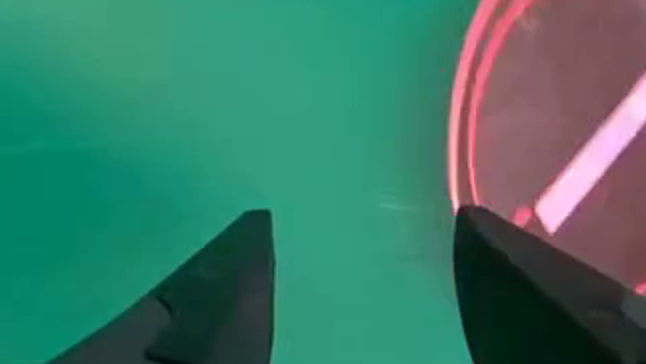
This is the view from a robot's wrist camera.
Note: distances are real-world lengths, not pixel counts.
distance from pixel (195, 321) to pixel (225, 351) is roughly 0.2 in
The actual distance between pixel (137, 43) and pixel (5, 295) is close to 2.5 in.
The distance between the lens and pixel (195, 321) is 2.7 in.
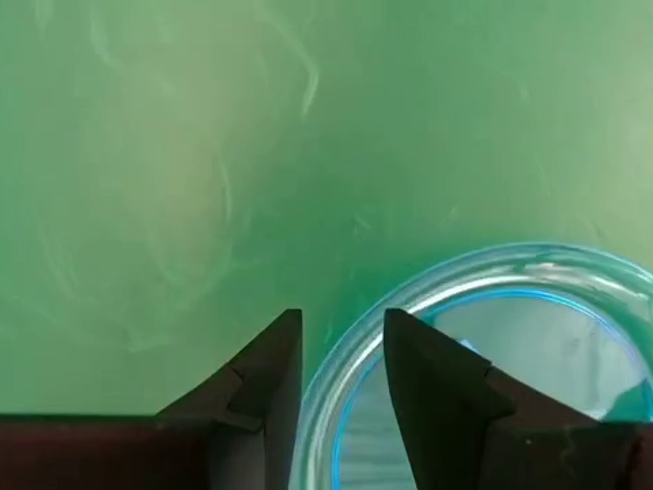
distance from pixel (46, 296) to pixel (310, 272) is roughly 3.4 in
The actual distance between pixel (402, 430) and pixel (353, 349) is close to 2.5 in.
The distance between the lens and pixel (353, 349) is 6.1 in.
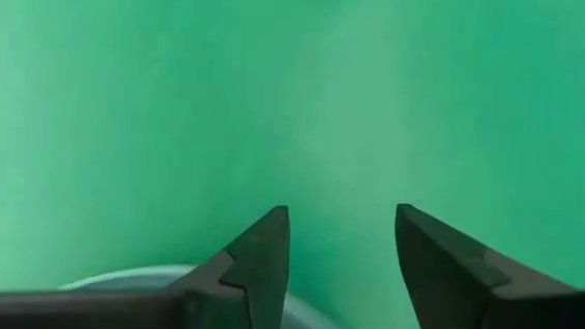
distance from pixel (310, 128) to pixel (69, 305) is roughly 7.0 in
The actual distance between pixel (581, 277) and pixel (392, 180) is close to 4.8 in.
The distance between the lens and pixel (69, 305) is 1.4 in.
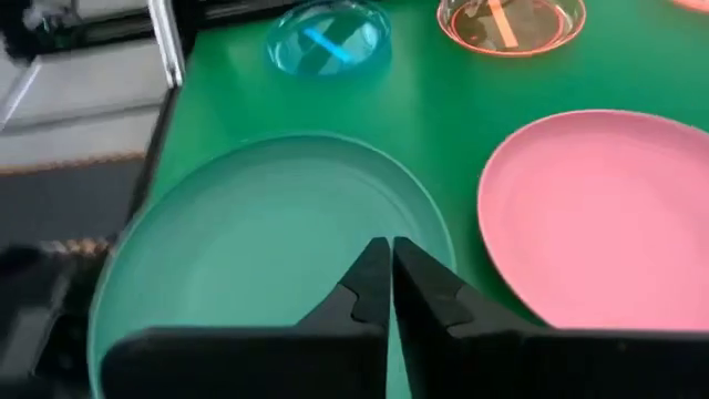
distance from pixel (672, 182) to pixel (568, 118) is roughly 3.4 in
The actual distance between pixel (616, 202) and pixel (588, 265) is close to 2.3 in.
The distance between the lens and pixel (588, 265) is 9.6 in.
